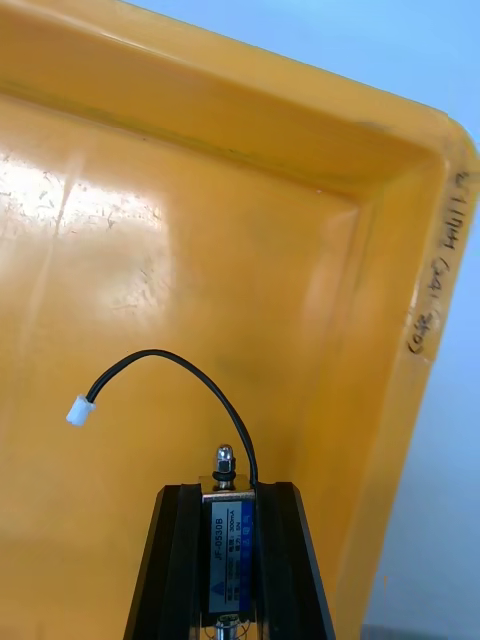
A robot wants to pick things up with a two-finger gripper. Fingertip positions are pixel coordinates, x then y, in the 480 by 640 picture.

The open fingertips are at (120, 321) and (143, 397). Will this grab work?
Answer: Yes

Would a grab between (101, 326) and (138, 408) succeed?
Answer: Yes

